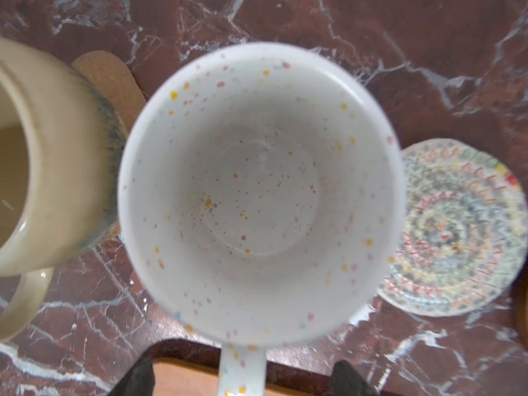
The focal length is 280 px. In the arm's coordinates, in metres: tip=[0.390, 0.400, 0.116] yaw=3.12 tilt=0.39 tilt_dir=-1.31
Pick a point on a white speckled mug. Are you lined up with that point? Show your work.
White speckled mug: at (260, 189)
Where the gripper would land: (237, 355)
Gap right in the image ≈ 0.006 m
Gap up in the image ≈ 0.058 m
Image right, in the arm's axes = (cos(yaw), sin(yaw)) = (cos(3.12), sin(3.12)) = (-1.000, 0.022)
Image up, in the arm's axes = (-sin(yaw), cos(yaw)) = (-0.022, -1.000)
Move = gap right * image right + gap up * image up = 0.006 * (-1.000, 0.022) + 0.058 * (-0.022, -1.000) = (-0.007, -0.058) m
New position = tip + move = (0.390, 0.400) + (-0.007, -0.058) = (0.383, 0.342) m
Distance to move = sqrt((-0.007)^2 + (-0.058)^2) = 0.058 m
Lined up (within 0.02 m)? 0.058 >= 0.02, so no
